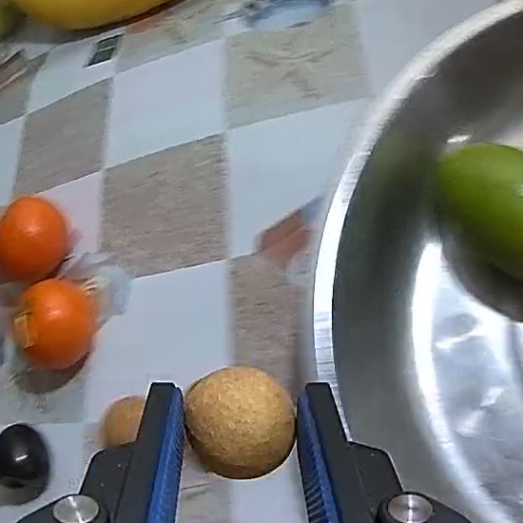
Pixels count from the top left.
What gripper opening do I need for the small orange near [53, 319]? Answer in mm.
Looks like 34 mm.
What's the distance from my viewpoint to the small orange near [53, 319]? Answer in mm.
It's about 224 mm away.
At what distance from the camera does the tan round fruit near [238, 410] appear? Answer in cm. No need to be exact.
Maybe 12 cm.
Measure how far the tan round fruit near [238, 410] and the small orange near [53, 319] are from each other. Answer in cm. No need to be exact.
13 cm
